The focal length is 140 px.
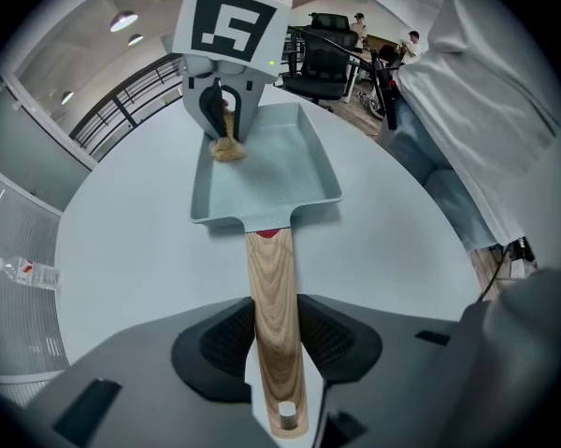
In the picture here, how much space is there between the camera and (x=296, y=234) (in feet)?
0.493

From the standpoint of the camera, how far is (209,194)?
0.551 feet

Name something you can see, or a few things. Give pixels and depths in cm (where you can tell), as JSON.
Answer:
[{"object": "pale green rectangular pan", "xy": [265, 171], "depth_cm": 18.1}, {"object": "plastic bottle", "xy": [21, 271]}]

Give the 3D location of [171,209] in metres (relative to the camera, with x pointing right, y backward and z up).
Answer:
(-0.150, -0.164, 0.021)

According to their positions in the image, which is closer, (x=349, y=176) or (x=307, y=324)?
(x=307, y=324)

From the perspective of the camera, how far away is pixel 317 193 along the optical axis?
0.166m

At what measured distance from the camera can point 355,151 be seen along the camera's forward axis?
19.9 cm

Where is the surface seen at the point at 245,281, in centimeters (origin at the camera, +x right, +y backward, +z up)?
(-3.5, -13.2, -5.8)

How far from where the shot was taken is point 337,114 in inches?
57.56

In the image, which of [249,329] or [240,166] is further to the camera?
[240,166]

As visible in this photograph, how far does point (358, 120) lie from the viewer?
142.8cm

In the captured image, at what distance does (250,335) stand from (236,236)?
0.098m

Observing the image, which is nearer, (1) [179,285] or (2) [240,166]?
(1) [179,285]

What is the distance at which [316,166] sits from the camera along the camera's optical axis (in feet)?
0.581

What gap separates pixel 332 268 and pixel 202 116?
25.1 cm

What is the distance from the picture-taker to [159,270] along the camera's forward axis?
0.438 ft

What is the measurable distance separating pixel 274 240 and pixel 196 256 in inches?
3.81

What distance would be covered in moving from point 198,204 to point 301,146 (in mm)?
168
